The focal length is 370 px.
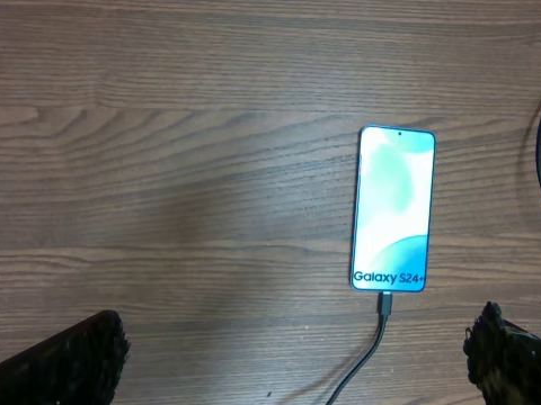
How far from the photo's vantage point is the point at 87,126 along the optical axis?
0.337m

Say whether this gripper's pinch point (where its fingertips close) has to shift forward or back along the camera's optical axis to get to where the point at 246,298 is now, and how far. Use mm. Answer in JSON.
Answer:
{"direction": "forward", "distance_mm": 249}

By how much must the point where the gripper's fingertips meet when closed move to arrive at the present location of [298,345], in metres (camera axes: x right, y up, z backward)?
(0.019, -0.103, -0.252)

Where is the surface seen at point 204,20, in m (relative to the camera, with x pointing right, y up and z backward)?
(-0.060, 0.167, -0.342)

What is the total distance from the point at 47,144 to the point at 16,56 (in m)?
0.079

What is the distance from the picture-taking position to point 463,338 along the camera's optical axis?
0.355 metres

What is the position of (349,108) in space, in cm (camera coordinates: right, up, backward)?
(7.7, 9.1, -34.9)

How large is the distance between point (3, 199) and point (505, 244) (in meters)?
0.475

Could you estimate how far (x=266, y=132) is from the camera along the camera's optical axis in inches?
13.58

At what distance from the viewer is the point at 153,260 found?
340 mm

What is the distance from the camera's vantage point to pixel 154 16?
340 mm

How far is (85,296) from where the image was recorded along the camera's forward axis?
1.107 feet

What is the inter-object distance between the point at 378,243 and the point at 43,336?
0.310m

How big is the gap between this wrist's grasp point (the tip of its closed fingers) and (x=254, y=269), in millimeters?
252

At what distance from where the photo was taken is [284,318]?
13.63 inches

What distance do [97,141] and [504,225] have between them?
403mm

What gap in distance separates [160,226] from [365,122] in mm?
216

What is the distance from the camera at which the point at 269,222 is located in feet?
1.132

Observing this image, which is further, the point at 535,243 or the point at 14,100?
the point at 535,243

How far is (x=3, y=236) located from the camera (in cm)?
33.4

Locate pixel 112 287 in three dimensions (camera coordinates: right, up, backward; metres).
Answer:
(-0.140, -0.076, -0.338)

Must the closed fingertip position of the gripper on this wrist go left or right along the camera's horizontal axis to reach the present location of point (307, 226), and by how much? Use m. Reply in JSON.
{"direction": "right", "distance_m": 0.028}

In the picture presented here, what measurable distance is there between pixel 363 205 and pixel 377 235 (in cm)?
3.2
